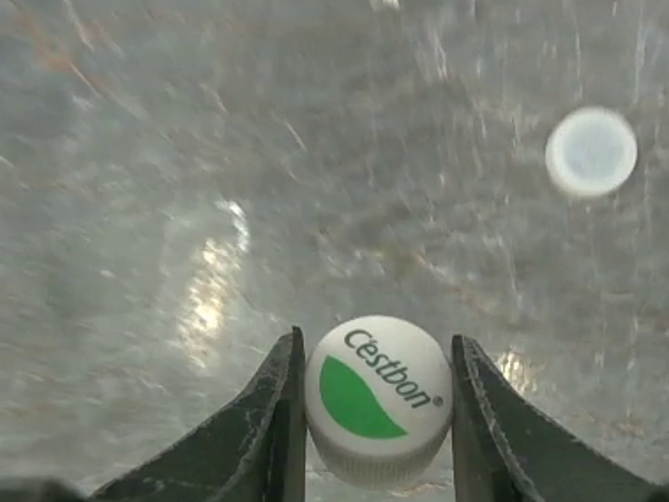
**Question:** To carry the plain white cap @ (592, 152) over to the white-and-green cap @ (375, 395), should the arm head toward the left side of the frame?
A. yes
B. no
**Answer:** A

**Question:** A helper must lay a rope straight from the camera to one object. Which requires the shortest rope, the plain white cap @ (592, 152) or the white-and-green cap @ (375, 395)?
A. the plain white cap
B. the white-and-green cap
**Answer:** B

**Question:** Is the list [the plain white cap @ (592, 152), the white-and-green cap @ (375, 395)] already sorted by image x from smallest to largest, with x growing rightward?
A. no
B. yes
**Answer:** A

